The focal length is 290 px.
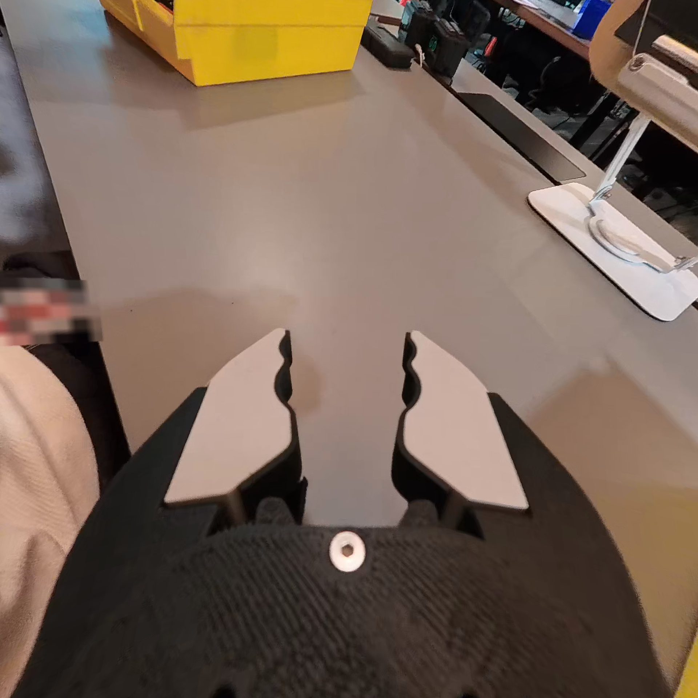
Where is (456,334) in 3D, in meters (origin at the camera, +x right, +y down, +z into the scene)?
(0.090, -0.012, 0.244)

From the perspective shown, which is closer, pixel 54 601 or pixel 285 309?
pixel 54 601

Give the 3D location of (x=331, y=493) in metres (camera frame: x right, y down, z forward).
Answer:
(-0.010, 0.080, 0.163)

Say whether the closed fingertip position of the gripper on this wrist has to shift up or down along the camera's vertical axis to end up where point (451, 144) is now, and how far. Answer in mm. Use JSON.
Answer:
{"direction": "up", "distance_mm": 287}

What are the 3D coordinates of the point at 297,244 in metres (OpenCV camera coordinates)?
(-0.043, -0.089, 0.249)

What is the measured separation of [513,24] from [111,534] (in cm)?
252.2

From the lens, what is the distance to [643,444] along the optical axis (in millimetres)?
236

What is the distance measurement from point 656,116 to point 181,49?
46.0cm

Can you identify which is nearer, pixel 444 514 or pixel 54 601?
pixel 54 601

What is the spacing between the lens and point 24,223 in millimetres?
447

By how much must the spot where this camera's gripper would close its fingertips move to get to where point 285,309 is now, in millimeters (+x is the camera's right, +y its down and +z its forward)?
(-46, -21, 69)

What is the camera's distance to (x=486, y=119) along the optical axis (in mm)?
504

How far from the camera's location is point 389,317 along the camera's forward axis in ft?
0.77

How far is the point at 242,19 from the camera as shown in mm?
305

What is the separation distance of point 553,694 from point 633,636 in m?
0.02

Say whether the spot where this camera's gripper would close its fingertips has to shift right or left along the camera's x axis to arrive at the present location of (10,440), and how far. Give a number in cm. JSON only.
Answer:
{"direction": "left", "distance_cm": 18.2}

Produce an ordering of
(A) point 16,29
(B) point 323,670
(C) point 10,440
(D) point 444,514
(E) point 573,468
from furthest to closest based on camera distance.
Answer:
(A) point 16,29
(E) point 573,468
(C) point 10,440
(D) point 444,514
(B) point 323,670

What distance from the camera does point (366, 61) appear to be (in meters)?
0.49

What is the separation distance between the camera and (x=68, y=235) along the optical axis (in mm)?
199

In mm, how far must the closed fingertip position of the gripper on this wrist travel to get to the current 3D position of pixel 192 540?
104

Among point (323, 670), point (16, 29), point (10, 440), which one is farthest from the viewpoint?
point (16, 29)

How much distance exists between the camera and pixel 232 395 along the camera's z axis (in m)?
0.09

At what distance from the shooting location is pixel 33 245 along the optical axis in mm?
525

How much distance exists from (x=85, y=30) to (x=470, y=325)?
0.52m

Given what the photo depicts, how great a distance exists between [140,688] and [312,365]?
0.16 m

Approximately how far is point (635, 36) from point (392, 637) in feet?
1.55

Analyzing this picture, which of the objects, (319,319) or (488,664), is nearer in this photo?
(488,664)
